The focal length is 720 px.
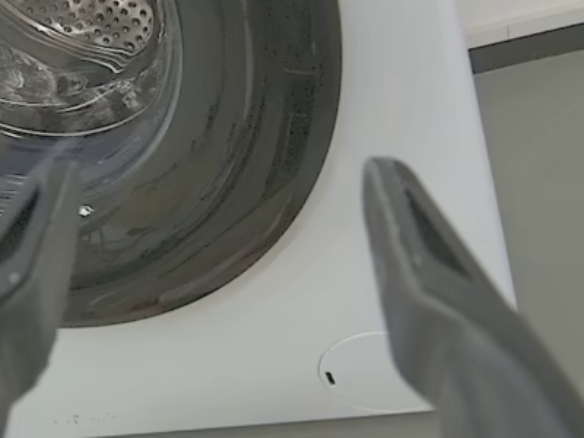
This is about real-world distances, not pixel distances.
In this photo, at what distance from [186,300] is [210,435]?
0.873 feet

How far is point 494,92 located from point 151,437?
25.94 inches

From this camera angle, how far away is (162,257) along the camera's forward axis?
51.4cm

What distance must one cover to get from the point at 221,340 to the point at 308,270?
0.119 m

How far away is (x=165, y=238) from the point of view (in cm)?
50.8

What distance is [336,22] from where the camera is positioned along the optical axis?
380 mm

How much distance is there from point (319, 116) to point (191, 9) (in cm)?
9.7

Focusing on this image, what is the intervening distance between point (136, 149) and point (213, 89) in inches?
4.09

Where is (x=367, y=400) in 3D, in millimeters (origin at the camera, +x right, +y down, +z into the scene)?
(62, 160, 674)

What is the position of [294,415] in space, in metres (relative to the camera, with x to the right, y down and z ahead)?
(-0.002, 0.181, 0.698)

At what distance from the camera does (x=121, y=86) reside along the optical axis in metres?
0.530

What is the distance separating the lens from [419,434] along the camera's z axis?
69.7 cm

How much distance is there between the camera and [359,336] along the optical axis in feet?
2.010

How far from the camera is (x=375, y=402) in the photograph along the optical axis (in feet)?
2.210

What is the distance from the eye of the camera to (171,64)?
0.469 m

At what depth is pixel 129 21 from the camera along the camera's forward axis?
1.615 ft

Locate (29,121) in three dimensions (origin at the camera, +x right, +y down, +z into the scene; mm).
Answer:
(-214, -78, 561)
